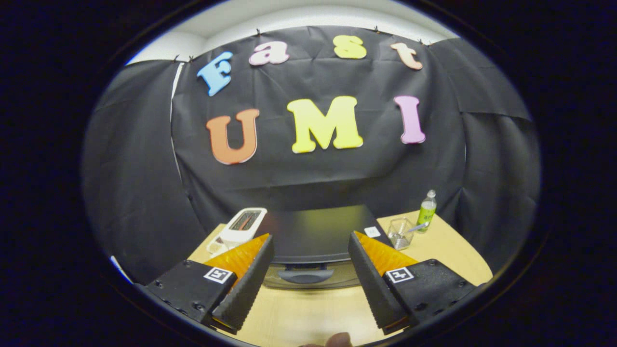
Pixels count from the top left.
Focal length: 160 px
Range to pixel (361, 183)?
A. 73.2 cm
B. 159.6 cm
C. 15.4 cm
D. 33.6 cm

A

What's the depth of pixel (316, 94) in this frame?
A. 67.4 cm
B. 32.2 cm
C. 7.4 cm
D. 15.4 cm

A

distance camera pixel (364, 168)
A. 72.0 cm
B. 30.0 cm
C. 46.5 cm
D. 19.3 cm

A

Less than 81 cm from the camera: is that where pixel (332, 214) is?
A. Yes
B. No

A

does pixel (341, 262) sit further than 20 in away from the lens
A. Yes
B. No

B

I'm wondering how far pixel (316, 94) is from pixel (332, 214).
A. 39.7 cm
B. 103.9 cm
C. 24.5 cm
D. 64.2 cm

D

